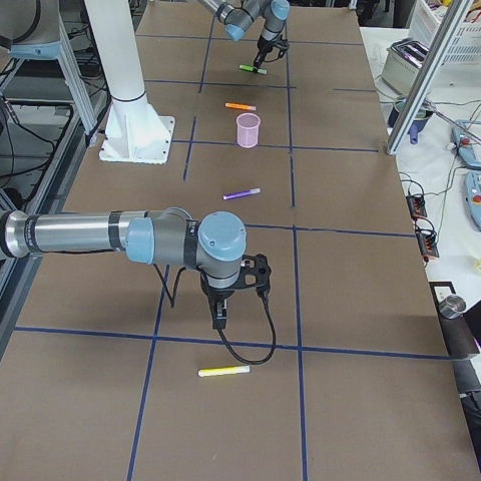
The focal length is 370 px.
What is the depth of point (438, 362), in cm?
98.3
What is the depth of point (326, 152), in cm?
145.3
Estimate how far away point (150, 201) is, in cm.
130.4
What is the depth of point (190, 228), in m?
0.60
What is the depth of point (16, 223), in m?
0.72
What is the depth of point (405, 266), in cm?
115.5
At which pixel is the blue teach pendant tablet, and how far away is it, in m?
(478, 144), 1.545 m
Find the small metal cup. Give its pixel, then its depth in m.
(452, 307), 1.088 m
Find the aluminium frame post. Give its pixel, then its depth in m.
(434, 66), 1.130 m
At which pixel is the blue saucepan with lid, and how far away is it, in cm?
(420, 117), 162.4 cm
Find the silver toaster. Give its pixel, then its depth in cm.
(404, 58), 177.0 cm
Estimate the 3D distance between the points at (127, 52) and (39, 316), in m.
0.83
